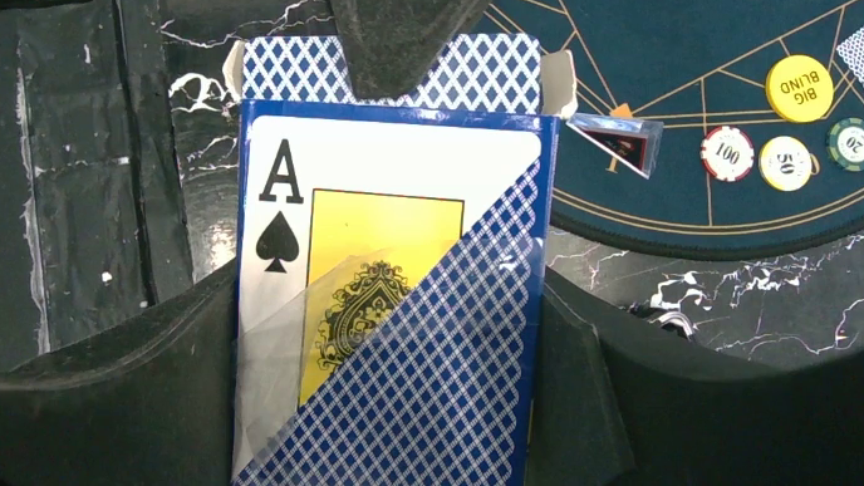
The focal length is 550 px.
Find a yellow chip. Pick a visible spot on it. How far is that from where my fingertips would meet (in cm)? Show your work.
Where the fingertips would meet: at (384, 260), depth ≈ 14.9 cm
Yellow chip: at (799, 87), depth ≈ 40.0 cm
Ahead = object depth - fingertip depth = 40.0 - 14.9 = 25.1 cm
Right of the fingertips ≈ 30.5 cm
Down from the fingertips ≈ -9.5 cm
Straight-line distance = sqrt(ahead^2 + right^2 + down^2) = sqrt(25.1^2 + 30.5^2 + (-9.5)^2) = 40.6 cm
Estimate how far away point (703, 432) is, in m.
0.05
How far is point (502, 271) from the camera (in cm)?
10.7
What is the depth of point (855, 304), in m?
0.40
